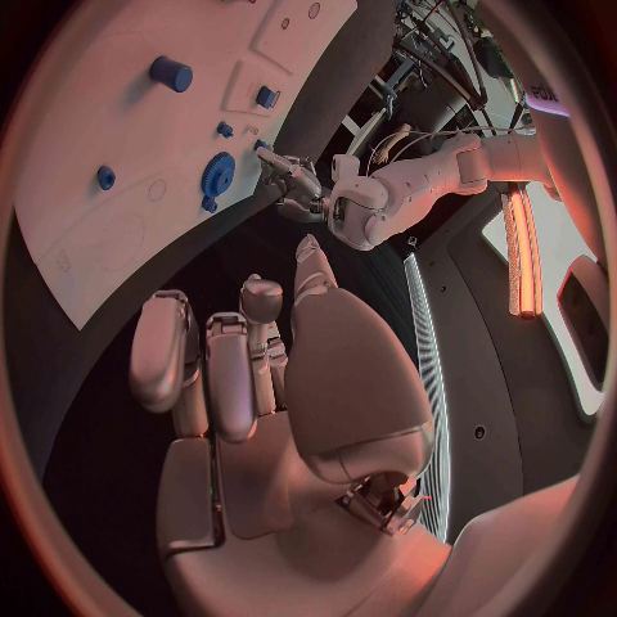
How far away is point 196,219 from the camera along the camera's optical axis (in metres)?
0.241

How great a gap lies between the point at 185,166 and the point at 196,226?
0.408 ft

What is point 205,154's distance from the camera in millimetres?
168

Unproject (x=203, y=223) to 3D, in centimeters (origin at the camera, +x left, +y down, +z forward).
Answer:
(19.0, -13.0, 28.1)

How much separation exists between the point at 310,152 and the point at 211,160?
17.72 inches

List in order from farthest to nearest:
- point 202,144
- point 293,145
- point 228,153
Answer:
point 293,145 > point 228,153 > point 202,144

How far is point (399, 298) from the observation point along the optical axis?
1.712 m

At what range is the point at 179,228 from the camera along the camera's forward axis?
21.4cm

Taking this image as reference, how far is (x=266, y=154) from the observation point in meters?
0.245

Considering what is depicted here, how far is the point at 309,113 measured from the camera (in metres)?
0.305

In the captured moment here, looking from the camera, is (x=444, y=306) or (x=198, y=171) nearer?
(x=198, y=171)

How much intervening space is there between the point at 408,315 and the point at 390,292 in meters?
0.353

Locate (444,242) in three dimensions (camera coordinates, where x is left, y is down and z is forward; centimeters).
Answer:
(-208.9, -79.1, 200.6)

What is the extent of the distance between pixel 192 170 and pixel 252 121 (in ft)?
0.361

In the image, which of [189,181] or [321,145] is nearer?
[189,181]

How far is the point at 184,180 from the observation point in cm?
16.6

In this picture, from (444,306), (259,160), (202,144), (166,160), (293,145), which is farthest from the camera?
(444,306)

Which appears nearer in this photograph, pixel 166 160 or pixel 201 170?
pixel 166 160

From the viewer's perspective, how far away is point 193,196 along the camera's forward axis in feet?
0.657

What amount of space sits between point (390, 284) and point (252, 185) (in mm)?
1721

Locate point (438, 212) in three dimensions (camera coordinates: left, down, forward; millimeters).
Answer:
(-2257, -1283, 2200)

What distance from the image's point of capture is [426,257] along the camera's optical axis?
7.192 feet

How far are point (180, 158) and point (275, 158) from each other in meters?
0.159
